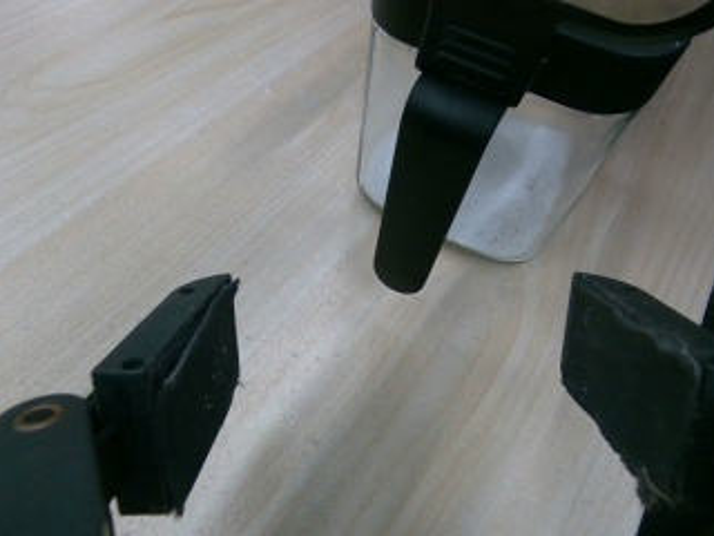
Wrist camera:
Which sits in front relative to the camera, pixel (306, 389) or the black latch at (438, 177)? The black latch at (438, 177).
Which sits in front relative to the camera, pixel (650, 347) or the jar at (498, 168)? Pixel (650, 347).
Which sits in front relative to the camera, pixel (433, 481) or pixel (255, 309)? Pixel (433, 481).
